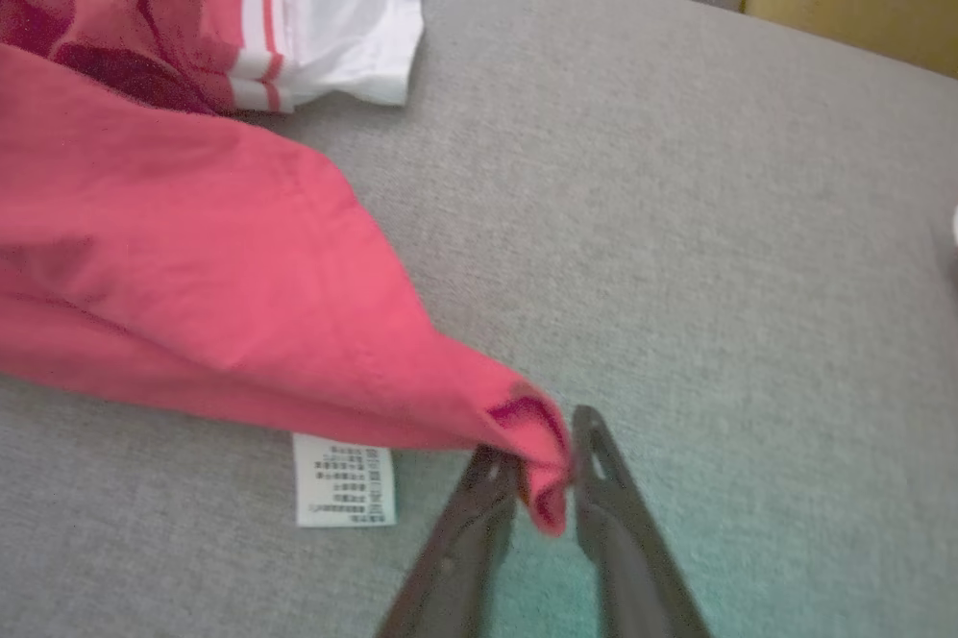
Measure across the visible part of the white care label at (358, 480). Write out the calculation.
Actual size ≈ 2.6 cm
Edge pixels: (295, 480), (394, 480)
Size in pixels = 394 - 295 = 99 px
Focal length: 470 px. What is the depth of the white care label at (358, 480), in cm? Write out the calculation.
Distance from the camera = focal length * actual size / size in pixels = 470 * 2.6 / 99 = 12.3 cm
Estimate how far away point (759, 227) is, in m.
0.178
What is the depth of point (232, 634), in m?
0.114
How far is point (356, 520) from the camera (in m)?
0.124
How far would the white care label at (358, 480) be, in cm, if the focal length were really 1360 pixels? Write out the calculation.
Distance from the camera = focal length * actual size / size in pixels = 1360 * 2.6 / 99 = 35.7 cm
